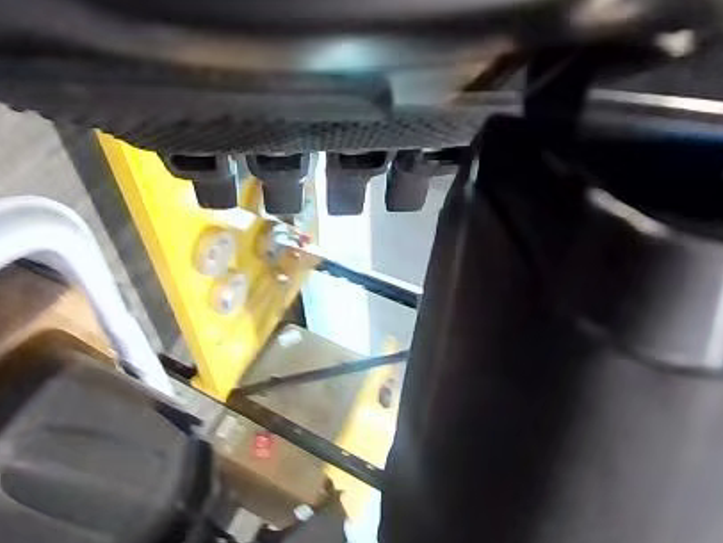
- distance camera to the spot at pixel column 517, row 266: 5 cm
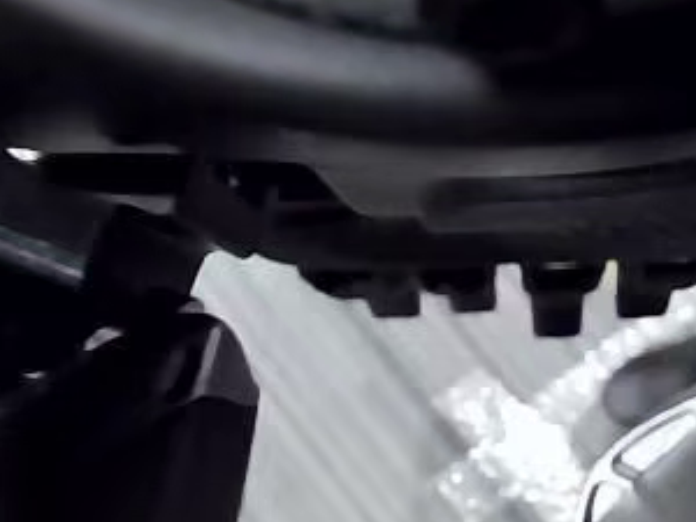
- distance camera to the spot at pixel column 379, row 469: 61 cm
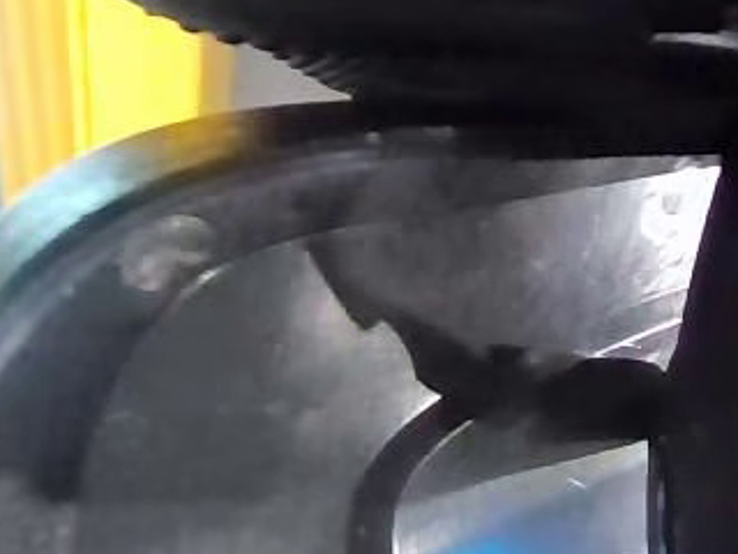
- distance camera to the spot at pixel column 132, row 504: 9 cm
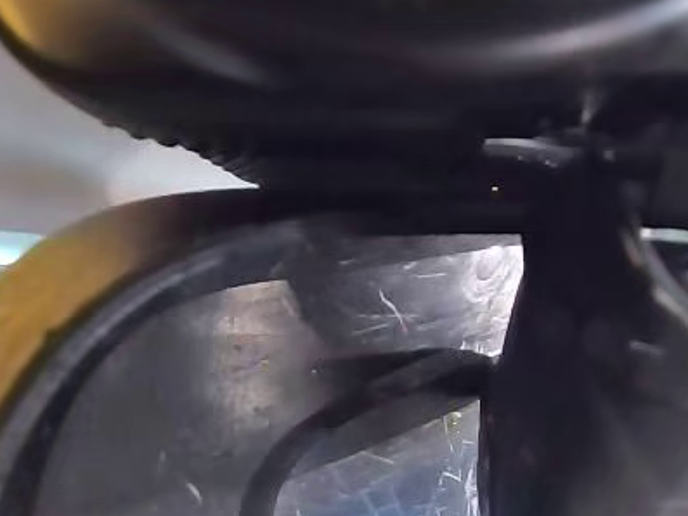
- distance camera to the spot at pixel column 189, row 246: 7 cm
